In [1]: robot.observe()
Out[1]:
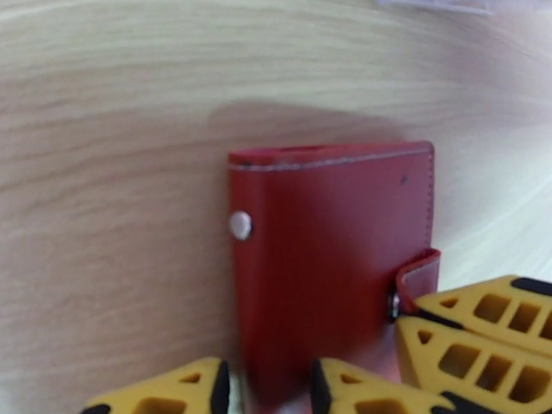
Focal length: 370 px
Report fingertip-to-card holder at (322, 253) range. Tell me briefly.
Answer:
roughly 0.035 m
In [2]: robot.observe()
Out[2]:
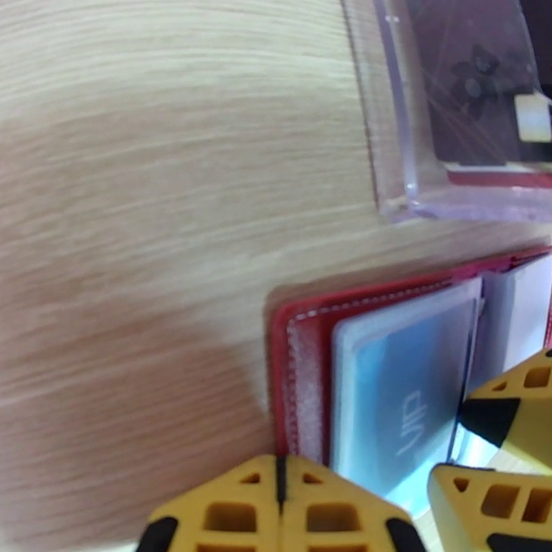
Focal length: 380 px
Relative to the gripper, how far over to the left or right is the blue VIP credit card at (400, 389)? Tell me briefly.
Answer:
0.031 m right or so.
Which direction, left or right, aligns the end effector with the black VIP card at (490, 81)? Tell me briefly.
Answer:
Right, as far as I can tell.
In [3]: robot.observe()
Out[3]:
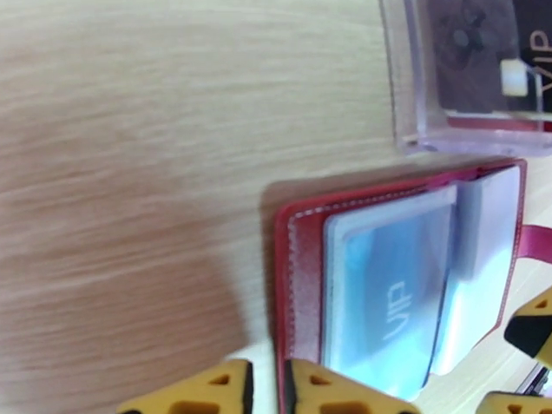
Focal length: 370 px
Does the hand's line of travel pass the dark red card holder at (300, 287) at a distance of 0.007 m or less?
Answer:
Nope
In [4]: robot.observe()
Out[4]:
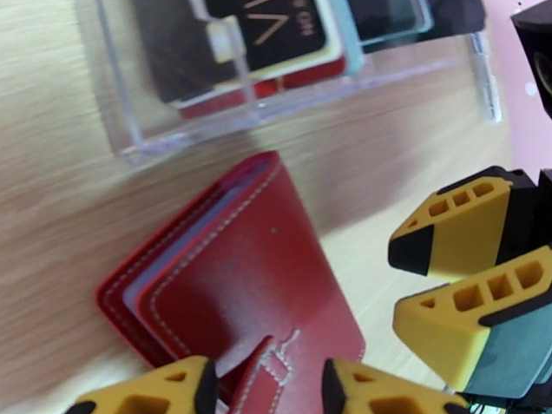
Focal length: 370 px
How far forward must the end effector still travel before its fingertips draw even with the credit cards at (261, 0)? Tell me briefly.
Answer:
Roughly 0.034 m.
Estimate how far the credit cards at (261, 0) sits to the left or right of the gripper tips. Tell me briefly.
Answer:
About 0.003 m left.
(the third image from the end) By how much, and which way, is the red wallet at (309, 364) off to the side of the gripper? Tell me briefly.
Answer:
0.005 m right or so.
